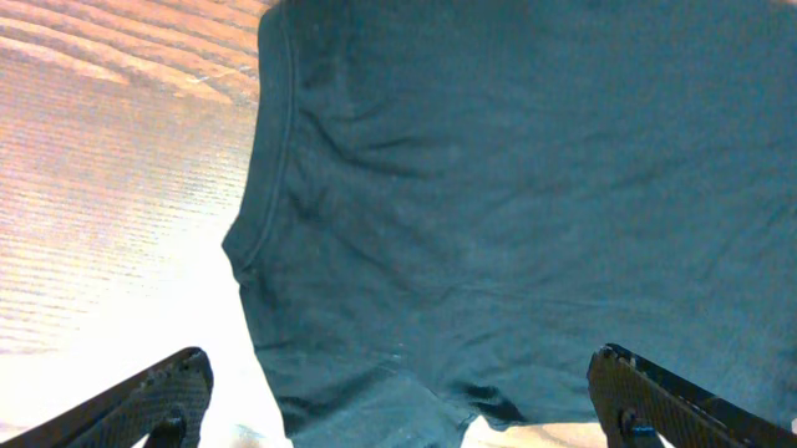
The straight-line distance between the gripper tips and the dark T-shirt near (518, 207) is 23.6 centimetres.
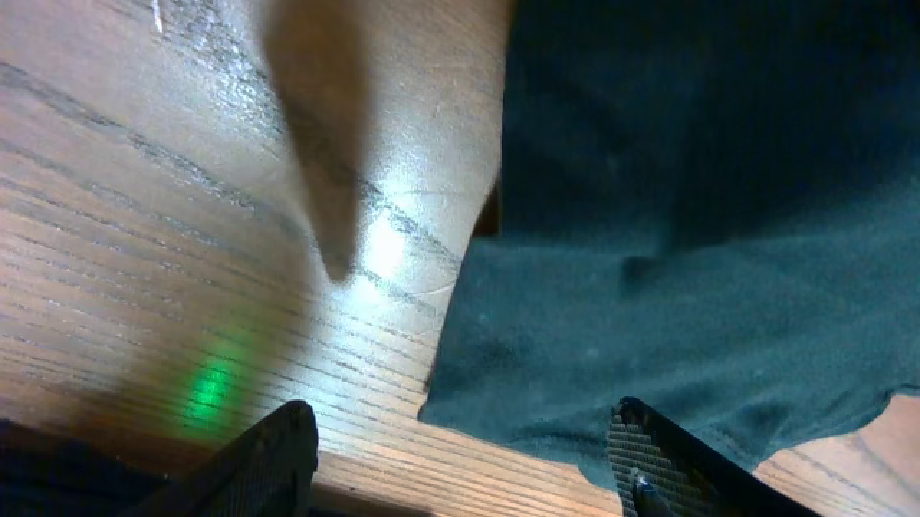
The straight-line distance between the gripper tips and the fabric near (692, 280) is 6.3 centimetres.
